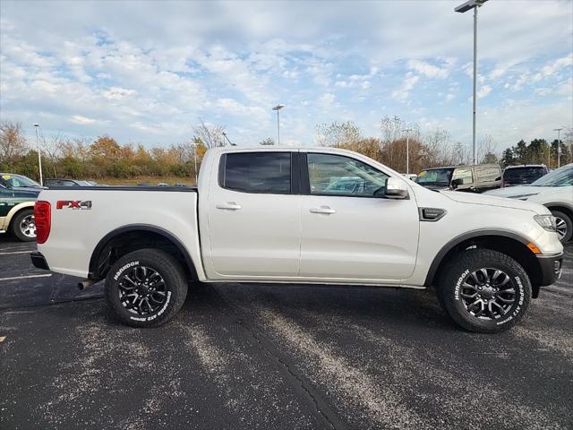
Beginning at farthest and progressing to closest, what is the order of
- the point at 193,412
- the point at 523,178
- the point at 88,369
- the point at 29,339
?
the point at 523,178
the point at 29,339
the point at 88,369
the point at 193,412

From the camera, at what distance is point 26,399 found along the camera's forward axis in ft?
8.43

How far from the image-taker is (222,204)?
144 inches

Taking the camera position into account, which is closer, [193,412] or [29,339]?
[193,412]

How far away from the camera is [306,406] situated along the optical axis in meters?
2.48

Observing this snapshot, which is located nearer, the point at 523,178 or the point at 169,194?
the point at 169,194

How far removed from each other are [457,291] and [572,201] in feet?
19.5

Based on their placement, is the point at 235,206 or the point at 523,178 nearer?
the point at 235,206

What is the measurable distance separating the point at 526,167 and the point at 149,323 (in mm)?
16263

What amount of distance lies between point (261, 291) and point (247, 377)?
221 cm

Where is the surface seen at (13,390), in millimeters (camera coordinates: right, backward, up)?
(-1966, -2693, -1262)

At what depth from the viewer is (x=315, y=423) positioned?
2.31 m

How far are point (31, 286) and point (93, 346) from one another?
2.72 m

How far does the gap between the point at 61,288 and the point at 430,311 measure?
16.1 feet

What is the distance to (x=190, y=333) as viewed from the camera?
365 centimetres

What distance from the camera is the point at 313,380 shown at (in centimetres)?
281

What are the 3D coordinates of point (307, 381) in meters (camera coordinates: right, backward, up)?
(0.16, -2.80, -1.24)

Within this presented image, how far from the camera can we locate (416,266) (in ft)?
11.8

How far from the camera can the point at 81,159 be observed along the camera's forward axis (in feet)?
149

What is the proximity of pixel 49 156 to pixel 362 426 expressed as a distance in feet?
162

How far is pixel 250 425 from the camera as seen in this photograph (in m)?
2.30

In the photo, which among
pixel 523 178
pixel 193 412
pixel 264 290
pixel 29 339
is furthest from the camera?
pixel 523 178

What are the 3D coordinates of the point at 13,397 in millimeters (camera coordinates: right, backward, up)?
(-1896, -2598, -1267)
